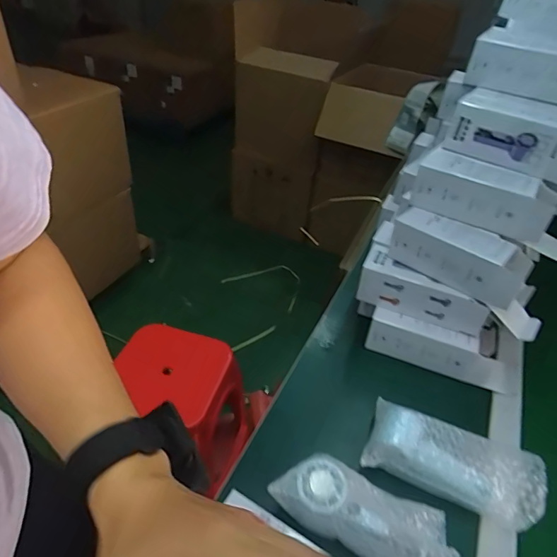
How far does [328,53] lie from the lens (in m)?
1.92

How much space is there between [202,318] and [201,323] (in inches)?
0.89

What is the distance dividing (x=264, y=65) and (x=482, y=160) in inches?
53.78

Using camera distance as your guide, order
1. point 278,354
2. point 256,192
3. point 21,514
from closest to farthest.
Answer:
1. point 21,514
2. point 278,354
3. point 256,192

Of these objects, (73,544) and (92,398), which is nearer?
(92,398)

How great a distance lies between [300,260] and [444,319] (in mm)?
1848

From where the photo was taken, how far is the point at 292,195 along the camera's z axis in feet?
6.96

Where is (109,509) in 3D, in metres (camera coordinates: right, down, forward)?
(-0.094, 0.129, 0.236)

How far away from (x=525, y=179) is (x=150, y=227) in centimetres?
240.5

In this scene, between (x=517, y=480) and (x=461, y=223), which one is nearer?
(x=517, y=480)

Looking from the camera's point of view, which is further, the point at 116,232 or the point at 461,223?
the point at 116,232

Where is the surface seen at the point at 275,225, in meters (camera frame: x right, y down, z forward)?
(-0.018, -0.302, 2.385)

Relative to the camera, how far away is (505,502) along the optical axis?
0.48m

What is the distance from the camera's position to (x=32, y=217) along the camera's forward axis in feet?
0.81

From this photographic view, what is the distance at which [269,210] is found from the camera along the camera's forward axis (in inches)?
90.06

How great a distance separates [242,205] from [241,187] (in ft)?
0.36

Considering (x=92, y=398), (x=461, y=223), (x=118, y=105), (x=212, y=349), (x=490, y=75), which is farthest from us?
(x=118, y=105)

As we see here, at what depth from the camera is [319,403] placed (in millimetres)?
753

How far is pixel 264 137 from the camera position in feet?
6.36

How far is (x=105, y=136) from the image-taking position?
163.9 centimetres

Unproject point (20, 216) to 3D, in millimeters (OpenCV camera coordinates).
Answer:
(-144, -35, 235)

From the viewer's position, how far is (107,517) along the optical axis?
0.23 metres

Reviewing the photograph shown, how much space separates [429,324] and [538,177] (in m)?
0.26
